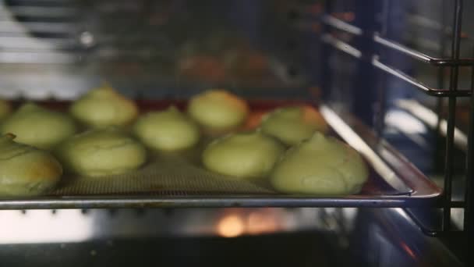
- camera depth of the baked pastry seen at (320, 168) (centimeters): 61.8
